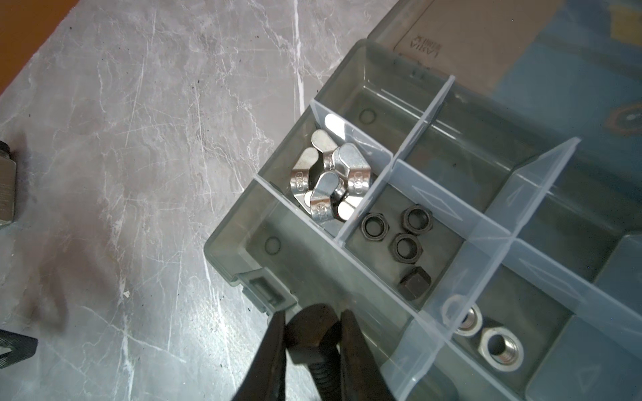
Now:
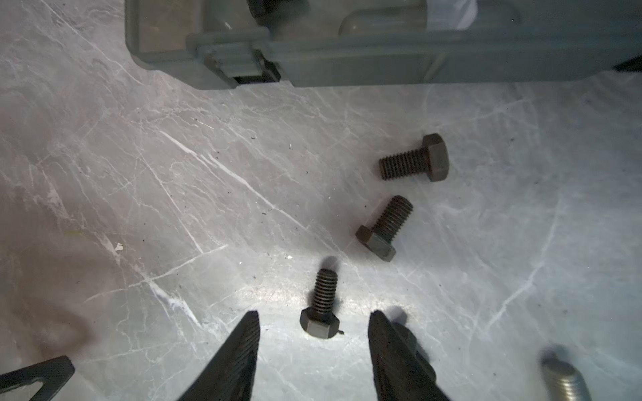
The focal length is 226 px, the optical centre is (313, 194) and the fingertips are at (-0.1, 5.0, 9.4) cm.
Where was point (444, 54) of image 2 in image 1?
out of view
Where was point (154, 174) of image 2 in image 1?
[180, 271]
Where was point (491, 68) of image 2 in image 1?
out of view
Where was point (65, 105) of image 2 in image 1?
[166, 182]
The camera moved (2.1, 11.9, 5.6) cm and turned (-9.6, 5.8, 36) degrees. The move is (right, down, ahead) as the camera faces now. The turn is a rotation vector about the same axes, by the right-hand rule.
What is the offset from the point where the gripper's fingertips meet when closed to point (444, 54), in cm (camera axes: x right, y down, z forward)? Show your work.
Match in image 1: out of view, so can't triangulate
Depth ≈ 9.6 cm
Right of the camera ≈ 5.6 cm
Down from the camera ≈ -5.6 cm
From the fingertips = (right, down, depth) − fingertips = (5.6, -5.6, 9.6) − (-0.1, 5.0, 9.4) = (5.7, -10.6, 0.2) cm
Between the fingers? no
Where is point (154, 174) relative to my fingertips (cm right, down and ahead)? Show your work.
Match in image 1: (180, 271)
Lens distortion: small
Without the rotation = (180, 271) rotated by (9.6, -5.8, -36) degrees = (219, 304)
Shift in y = 304 − 174 = 130 px
Pixels from centre = 304 − 194 = 110 px
Depth = (focal length × move down − pixels from centre × move ahead) ÷ shift = (226 × 11.9 − 110 × 5.6) ÷ 130 = (2689.4 − 616) ÷ 130 = 2073.4 ÷ 130 = 15.9 cm
Right of the camera = (x − centre x) × depth ÷ focal length = (154 − 313) × 15.9 ÷ 226 = -11.2 cm
Down from the camera = (y − centre y) × depth ÷ focal length = (174 − 194) × 15.9 ÷ 226 = -1.4 cm
From the fingertips = (right, down, depth) − fingertips = (-11.2, -1.4, 15.9) − (-0.1, 5.0, 9.4) = (-11.1, -6.4, 6.5) cm
Between the fingers? no
